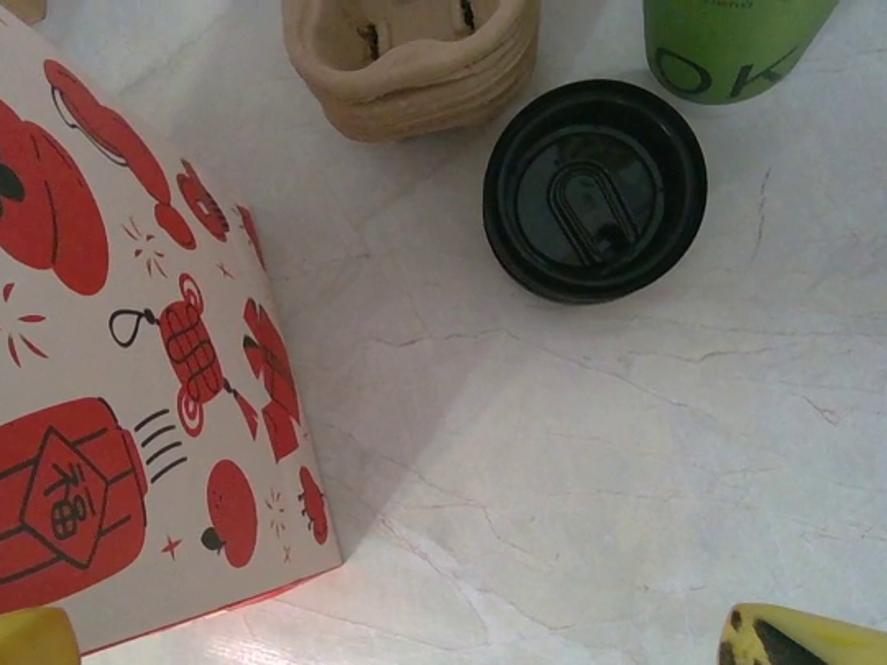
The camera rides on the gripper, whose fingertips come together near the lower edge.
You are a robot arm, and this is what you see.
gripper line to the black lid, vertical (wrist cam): Up: 34 mm.
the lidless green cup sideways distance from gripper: Right: 123 mm.
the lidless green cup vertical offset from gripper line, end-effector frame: Up: 83 mm.
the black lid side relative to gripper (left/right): Right.
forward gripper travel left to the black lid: 230 mm.
